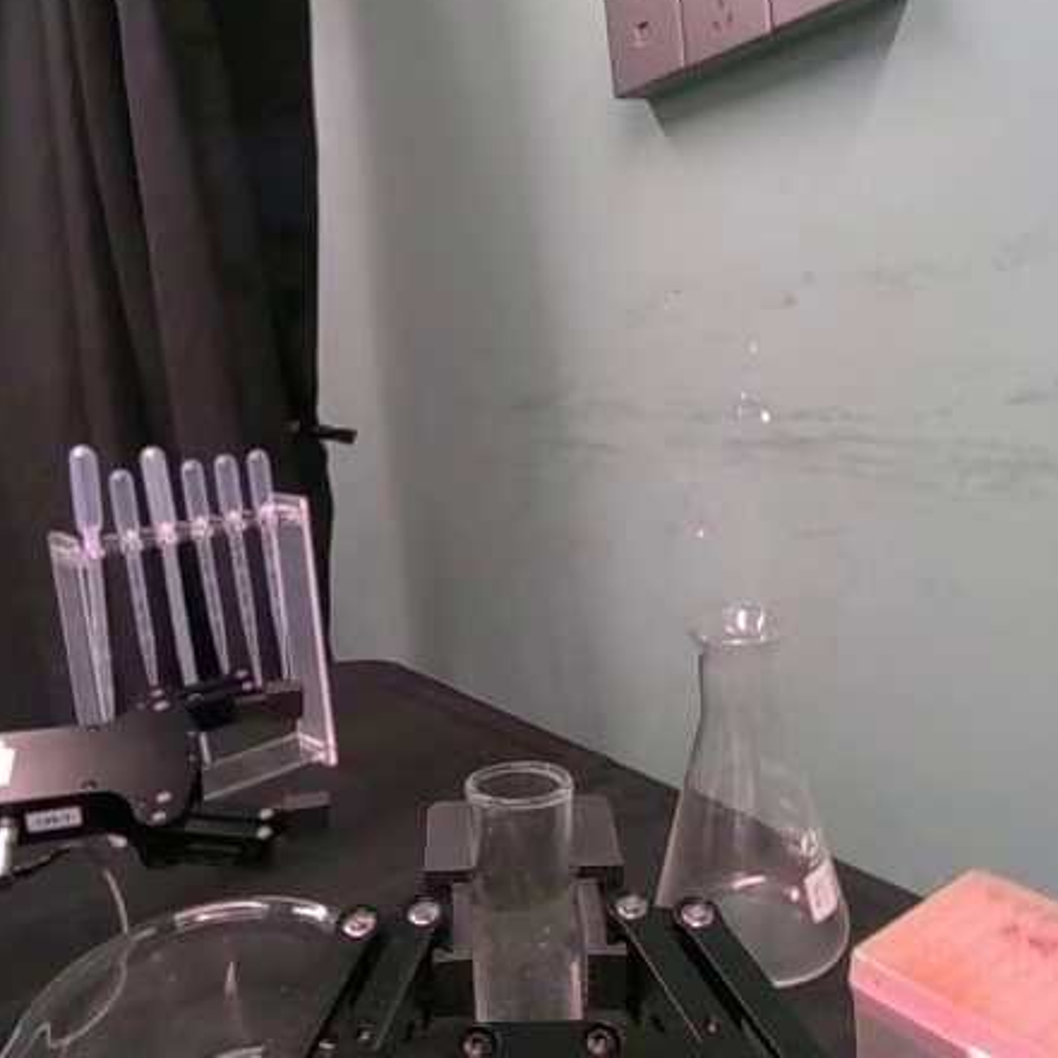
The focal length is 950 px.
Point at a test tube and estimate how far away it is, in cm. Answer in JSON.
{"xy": [524, 867], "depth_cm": 14.7}
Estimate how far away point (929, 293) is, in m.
0.66
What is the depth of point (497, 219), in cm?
106.9
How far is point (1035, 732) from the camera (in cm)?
65.2
